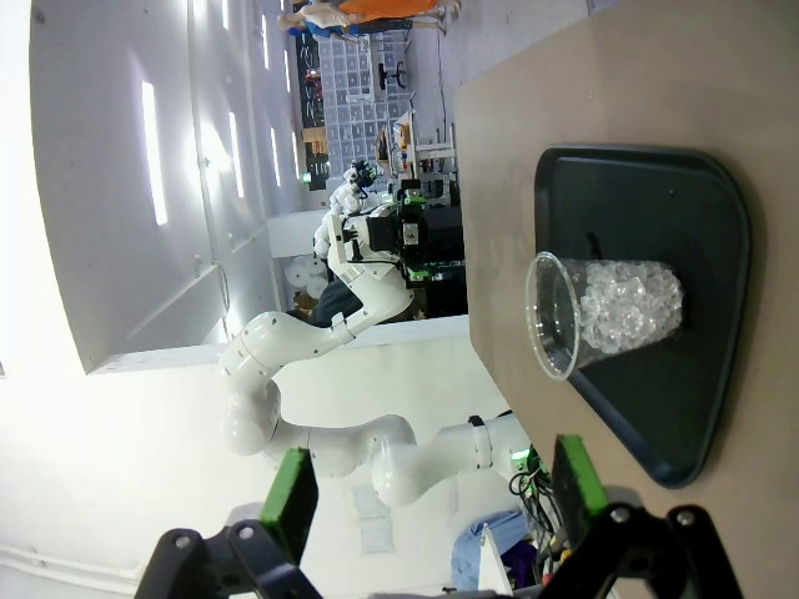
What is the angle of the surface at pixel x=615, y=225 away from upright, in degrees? 89
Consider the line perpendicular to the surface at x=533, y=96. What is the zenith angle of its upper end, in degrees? 0
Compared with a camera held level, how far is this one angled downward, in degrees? 4
